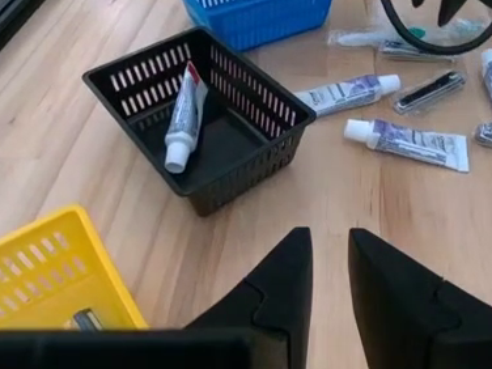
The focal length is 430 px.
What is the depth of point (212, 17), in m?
0.39
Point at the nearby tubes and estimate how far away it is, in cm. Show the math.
Pixel: (406, 143)
Endpoints: (345, 124), (467, 155)
Apparent span = sqrt((467 - 345)**2 + (155 - 124)**2) = 126 px
Real span ~ 10.3 cm
Depth = focal length * real span / apparent span = 430 * 10.3 / 126 = 35.2 cm
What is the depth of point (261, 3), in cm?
40.2
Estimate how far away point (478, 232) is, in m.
0.30
